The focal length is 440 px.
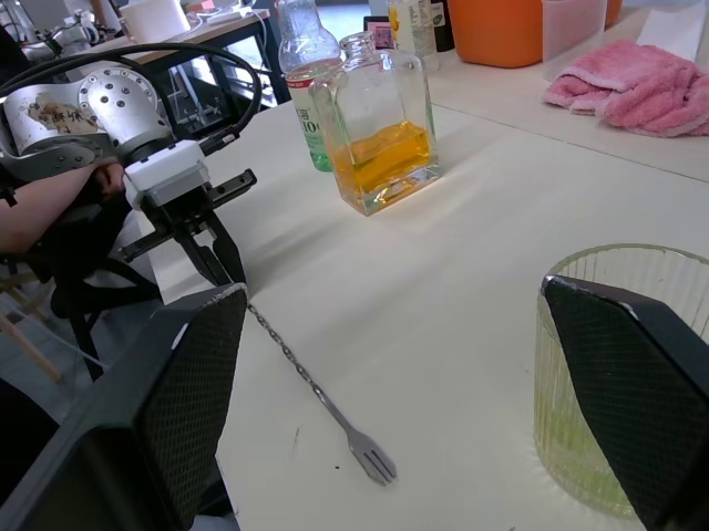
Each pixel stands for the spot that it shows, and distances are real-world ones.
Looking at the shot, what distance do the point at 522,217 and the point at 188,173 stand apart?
256 mm

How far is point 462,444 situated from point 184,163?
0.248m

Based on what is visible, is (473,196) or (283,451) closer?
(283,451)

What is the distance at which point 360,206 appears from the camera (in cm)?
40.3

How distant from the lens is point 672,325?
69 millimetres

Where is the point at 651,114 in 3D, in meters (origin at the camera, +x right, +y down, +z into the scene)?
(0.262, -0.130, 0.377)

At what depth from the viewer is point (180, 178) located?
300 millimetres

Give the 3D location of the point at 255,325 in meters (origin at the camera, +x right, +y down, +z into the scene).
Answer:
(-0.074, 0.048, 0.324)

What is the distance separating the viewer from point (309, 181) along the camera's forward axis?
0.482 metres

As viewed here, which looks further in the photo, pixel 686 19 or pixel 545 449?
pixel 686 19

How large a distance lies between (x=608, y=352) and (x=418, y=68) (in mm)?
333

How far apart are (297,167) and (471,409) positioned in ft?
1.212

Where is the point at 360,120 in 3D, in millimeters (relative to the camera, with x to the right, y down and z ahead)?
(5, -119, 364)

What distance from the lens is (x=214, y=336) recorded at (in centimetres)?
7.9

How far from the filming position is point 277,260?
38.1 cm

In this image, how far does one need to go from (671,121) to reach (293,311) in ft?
1.175

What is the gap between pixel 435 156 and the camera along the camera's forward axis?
41.0cm

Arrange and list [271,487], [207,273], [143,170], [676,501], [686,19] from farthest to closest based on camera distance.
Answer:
[686,19], [207,273], [143,170], [271,487], [676,501]

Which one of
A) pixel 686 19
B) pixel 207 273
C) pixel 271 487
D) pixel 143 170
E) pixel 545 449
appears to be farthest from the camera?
pixel 686 19

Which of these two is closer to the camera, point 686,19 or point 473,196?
point 473,196

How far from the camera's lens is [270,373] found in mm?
284

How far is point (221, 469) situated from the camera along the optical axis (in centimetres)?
23.8

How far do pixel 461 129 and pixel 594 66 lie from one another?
14.8 cm
